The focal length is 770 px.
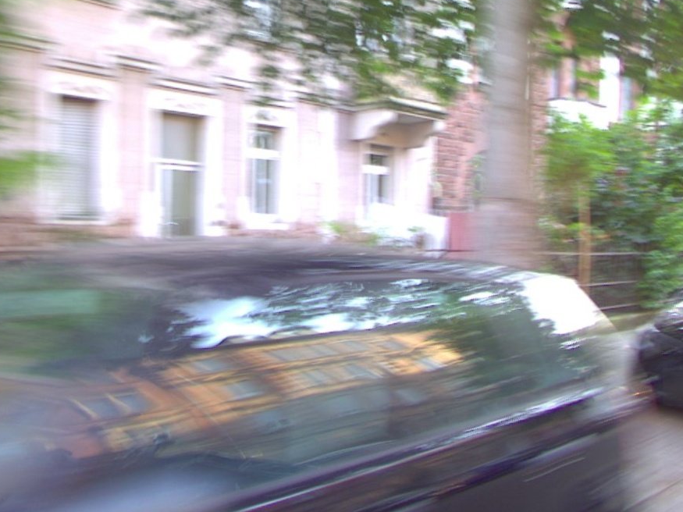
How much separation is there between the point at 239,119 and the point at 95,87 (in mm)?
3237

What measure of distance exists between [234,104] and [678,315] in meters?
9.31

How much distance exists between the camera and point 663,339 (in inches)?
291

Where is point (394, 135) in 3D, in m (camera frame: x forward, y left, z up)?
(18.96, -1.15, 2.77)

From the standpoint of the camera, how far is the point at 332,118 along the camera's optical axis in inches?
662

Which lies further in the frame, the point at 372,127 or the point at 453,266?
the point at 372,127

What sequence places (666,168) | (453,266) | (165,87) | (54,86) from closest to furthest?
(453,266) → (54,86) → (165,87) → (666,168)

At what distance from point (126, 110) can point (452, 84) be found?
5935 millimetres

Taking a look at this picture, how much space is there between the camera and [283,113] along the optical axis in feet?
51.4

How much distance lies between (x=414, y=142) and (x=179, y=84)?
7.30 metres

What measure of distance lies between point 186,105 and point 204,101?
1.39ft

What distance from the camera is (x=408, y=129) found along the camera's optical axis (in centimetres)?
1929

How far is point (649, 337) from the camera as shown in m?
7.54

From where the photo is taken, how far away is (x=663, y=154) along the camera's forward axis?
15.9m

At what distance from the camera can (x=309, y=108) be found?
53.5 feet

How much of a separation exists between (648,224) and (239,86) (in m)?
8.05

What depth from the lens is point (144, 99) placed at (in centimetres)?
1292

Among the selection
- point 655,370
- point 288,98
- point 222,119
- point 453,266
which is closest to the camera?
point 453,266

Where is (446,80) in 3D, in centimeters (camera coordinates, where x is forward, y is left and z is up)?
(921, -114, 193)

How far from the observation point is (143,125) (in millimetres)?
12941

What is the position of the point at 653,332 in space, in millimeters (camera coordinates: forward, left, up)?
(7580, -2697, -655)

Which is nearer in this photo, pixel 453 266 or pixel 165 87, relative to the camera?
pixel 453 266

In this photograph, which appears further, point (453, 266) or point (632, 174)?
point (632, 174)
